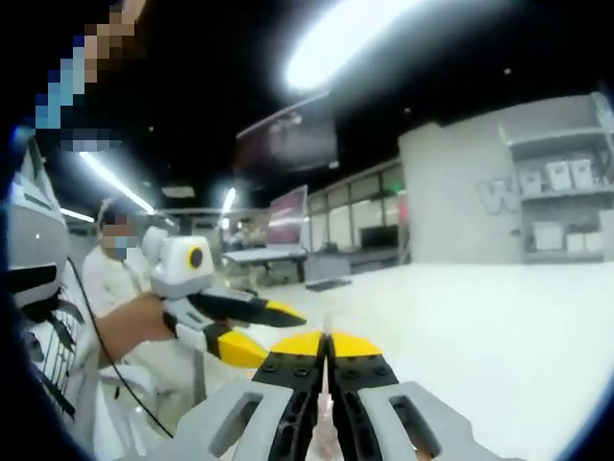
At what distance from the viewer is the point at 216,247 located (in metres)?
4.635

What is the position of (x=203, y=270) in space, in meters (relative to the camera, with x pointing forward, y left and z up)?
(0.200, 0.131, -0.035)

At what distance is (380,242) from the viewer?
3.457 m

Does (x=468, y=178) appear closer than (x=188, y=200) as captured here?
Yes

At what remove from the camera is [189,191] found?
400.1 centimetres

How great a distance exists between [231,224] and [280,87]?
3591 mm

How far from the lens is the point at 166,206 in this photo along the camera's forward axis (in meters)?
4.168

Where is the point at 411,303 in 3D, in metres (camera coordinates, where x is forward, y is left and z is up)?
(0.451, -0.224, -0.158)

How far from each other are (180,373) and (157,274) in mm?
137

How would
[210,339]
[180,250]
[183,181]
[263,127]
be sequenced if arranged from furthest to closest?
[183,181]
[263,127]
[180,250]
[210,339]

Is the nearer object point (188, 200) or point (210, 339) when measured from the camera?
point (210, 339)

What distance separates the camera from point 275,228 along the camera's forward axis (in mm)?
940

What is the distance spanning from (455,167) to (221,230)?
513.3cm

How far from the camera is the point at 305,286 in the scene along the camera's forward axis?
69.0cm

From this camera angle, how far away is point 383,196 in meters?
3.985

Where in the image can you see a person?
[110,279]

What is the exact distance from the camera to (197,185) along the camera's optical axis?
398.5cm

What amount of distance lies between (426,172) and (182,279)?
319.4cm
